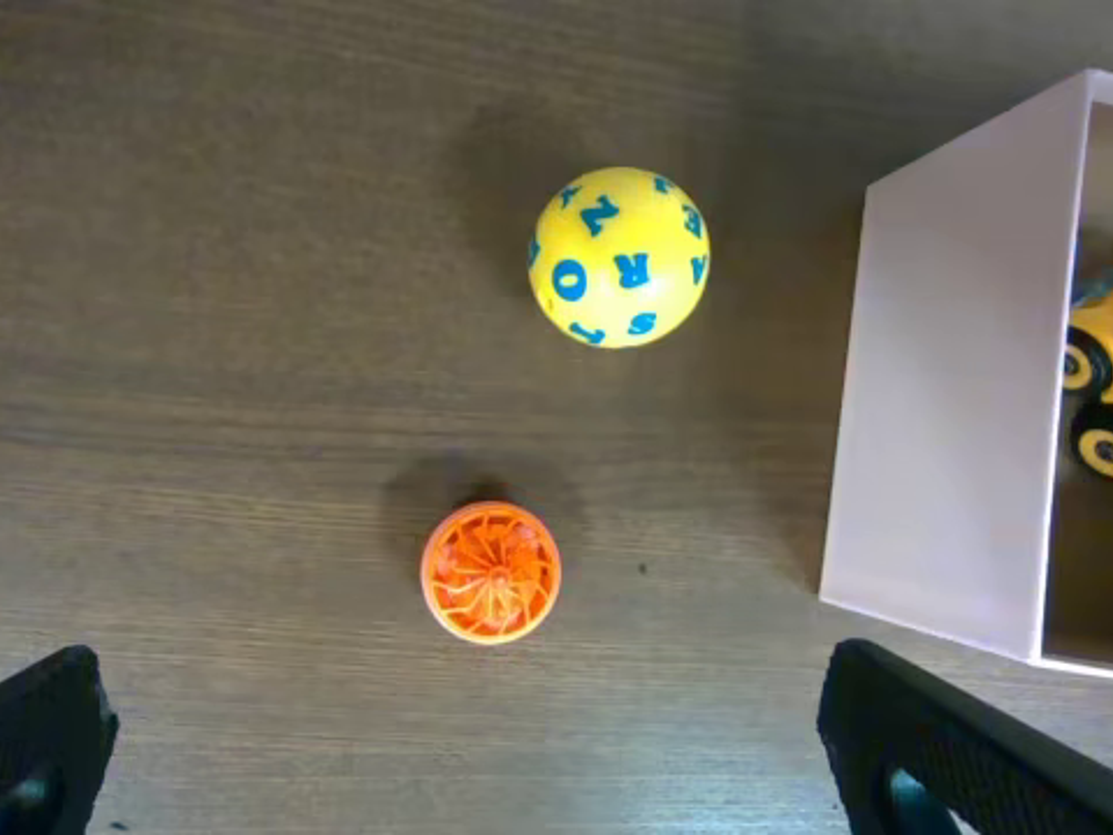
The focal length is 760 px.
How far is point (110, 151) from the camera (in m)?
0.291
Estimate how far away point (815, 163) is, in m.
0.335
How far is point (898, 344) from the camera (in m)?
0.297
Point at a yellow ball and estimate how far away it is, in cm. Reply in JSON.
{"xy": [617, 251], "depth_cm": 25.2}
